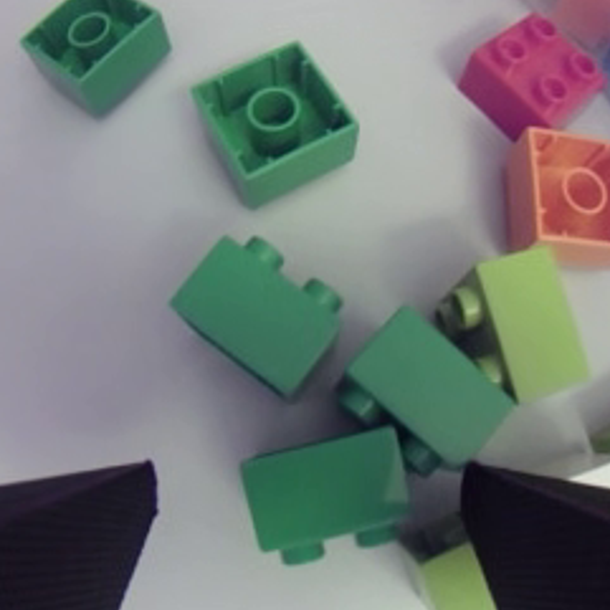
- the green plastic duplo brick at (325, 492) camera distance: 11.0 centimetres
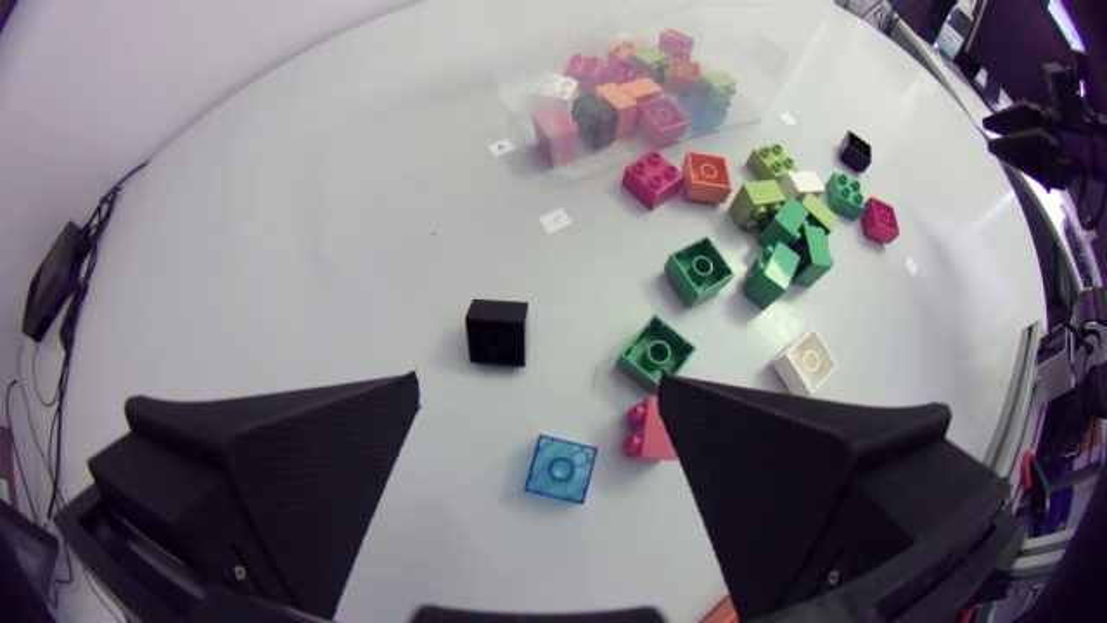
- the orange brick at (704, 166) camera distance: 26.2 centimetres
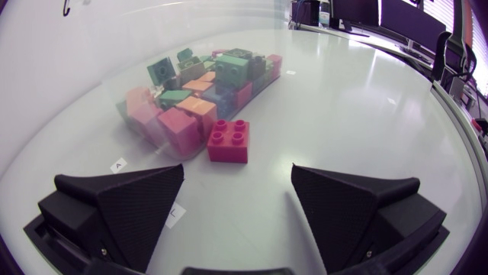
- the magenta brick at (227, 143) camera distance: 13.1 centimetres
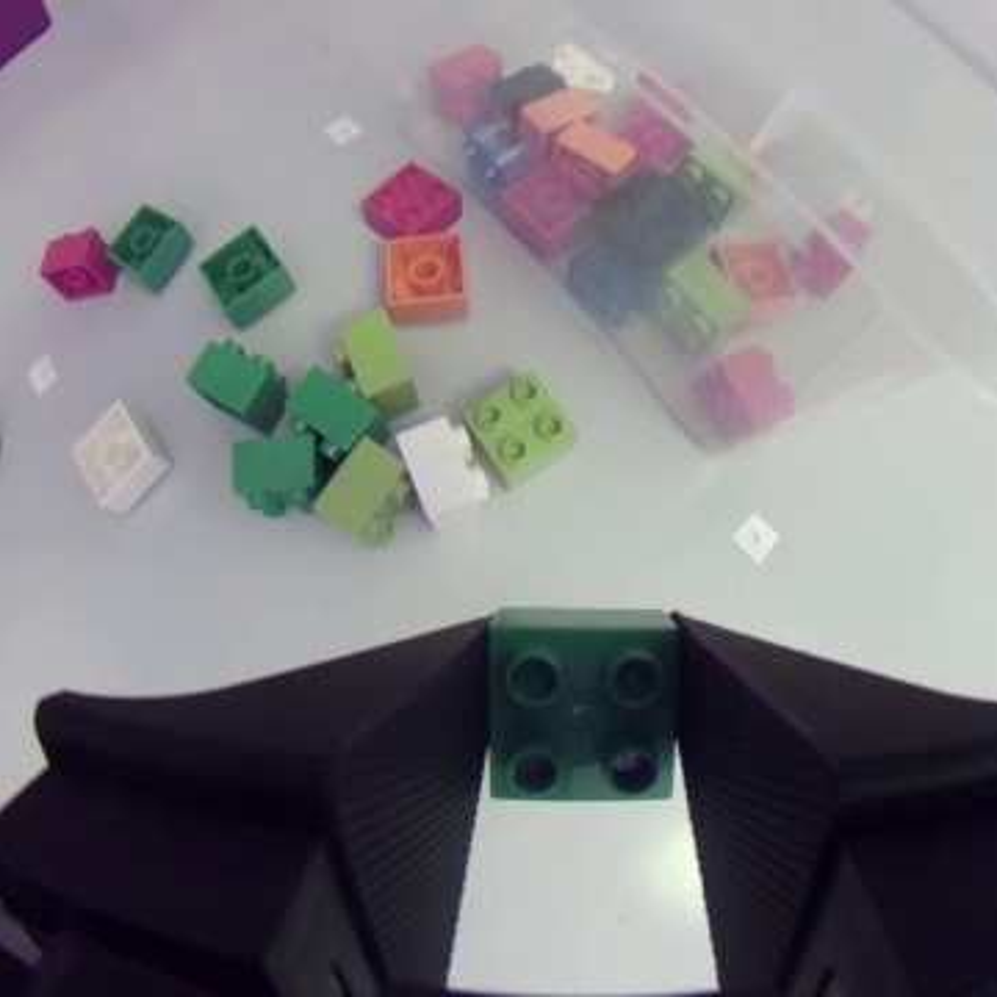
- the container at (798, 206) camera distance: 9.6 centimetres
